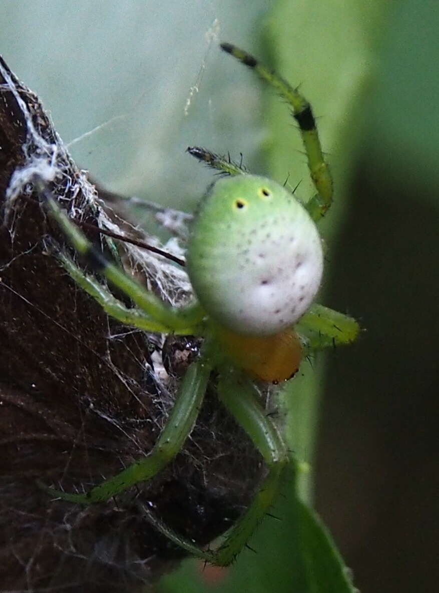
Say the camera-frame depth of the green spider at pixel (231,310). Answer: 26 mm
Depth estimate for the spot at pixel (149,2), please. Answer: 38 mm
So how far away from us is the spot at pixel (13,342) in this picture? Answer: 26 mm
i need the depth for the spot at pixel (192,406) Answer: 29 mm
